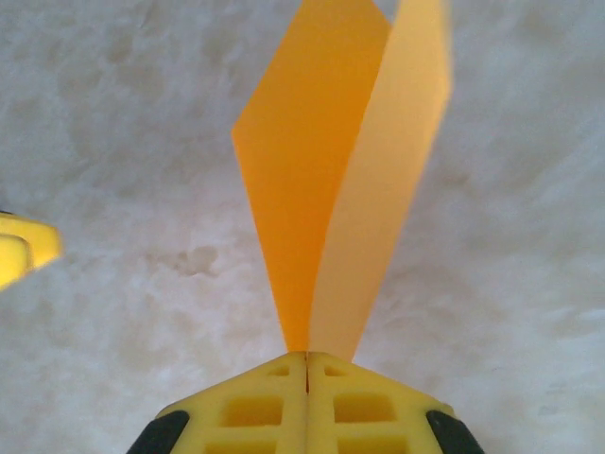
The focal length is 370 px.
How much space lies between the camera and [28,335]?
1.199 ft

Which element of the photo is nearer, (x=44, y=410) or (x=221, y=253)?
(x=221, y=253)

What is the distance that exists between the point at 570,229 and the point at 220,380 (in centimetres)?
26.7

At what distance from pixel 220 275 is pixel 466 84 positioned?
0.795 ft

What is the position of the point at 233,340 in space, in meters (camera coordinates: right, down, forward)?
(-0.054, 0.085, 0.292)

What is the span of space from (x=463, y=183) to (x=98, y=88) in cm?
39.6

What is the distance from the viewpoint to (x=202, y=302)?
1.011 feet

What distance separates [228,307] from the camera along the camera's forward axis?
0.300 meters

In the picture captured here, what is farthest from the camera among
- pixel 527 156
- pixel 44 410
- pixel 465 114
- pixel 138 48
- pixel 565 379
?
pixel 138 48

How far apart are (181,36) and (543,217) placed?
37.6 centimetres

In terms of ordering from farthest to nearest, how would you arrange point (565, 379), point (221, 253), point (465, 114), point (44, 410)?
point (44, 410)
point (221, 253)
point (465, 114)
point (565, 379)

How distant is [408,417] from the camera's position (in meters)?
0.061

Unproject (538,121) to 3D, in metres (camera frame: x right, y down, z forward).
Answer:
(0.162, -0.075, 0.253)

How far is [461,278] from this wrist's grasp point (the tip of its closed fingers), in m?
0.187

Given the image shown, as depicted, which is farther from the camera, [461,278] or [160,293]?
[160,293]

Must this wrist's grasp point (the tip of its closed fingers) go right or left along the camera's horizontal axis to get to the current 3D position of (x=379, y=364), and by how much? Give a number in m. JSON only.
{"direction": "right", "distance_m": 0.052}

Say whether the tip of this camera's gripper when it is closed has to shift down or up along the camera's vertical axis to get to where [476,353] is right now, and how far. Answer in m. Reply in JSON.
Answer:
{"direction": "down", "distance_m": 0.042}

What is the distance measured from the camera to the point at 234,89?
0.348 m

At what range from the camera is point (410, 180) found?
269 millimetres

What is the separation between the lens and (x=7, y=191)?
0.427 meters

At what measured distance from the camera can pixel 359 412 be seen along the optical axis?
7.3 centimetres

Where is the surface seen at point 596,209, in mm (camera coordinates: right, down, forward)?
(185, -14, 231)

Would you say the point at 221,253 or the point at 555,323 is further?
the point at 221,253

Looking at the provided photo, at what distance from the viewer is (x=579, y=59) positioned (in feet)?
0.833

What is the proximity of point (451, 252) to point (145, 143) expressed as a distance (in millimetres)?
303

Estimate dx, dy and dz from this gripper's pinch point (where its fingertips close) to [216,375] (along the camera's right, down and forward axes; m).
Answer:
(-0.068, 0.077, 0.196)

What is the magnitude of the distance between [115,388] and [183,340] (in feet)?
0.257
